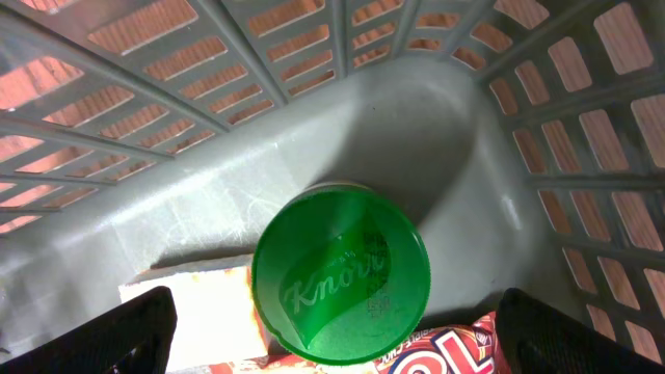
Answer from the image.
- Calculate the distance from the surface at (350, 235) to the surface at (491, 76). [centimetres] Leave out the unit.
= 12.5
- What is the depth value of the surface at (350, 235) (centimetres)? Leave out the unit.
= 11.9
- From the camera's point of view, is the surface at (498, 314) or the surface at (168, 262) farther away?
= surface at (168, 262)
- Check which of the surface at (302, 202) and the surface at (256, 122) is farther from the camera.
= surface at (256, 122)
- does the camera sit more than 10 cm from the surface at (364, 142)
True or false?
= true
- What is the distance between the surface at (498, 314) and the surface at (302, 202), measured point to point (centimetres)? Leave out the unit.
= 6.9
